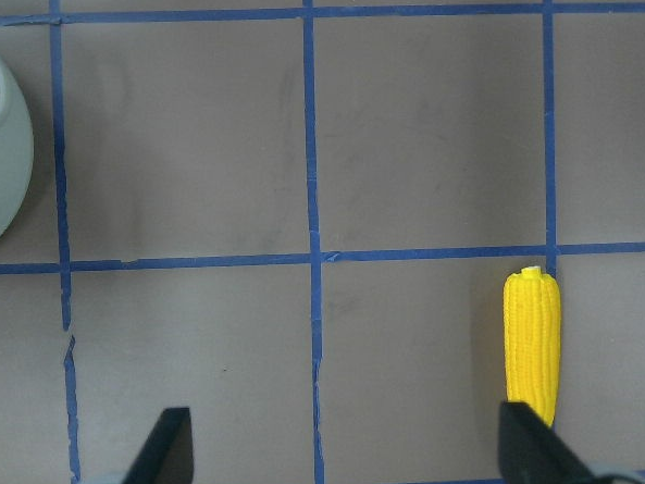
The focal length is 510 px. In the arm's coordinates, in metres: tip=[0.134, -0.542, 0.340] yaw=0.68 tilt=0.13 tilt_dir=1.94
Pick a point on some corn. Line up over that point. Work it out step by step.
Corn: pixel (531, 292)
Where the gripper would land: (307, 298)
Offset right in the image: about 0.205 m
Offset up in the image: about 0.005 m
Image right, in the arm's axes = (cos(yaw), sin(yaw)) = (cos(0.68), sin(0.68)) = (0.778, 0.629)
Image up, in the arm's axes = (-sin(yaw), cos(yaw)) = (-0.629, 0.778)
Move = offset right * image right + offset up * image up = 0.205 * (0.778, 0.629) + 0.005 * (-0.629, 0.778) = (0.156, 0.133) m
Target = tip + move = (0.134, -0.542) + (0.156, 0.133) = (0.290, -0.409) m
Length of the move = sqrt(0.156^2 + 0.133^2) = 0.205 m
Lined up before moving (within 0.02 m)? 0.205 >= 0.02, so no
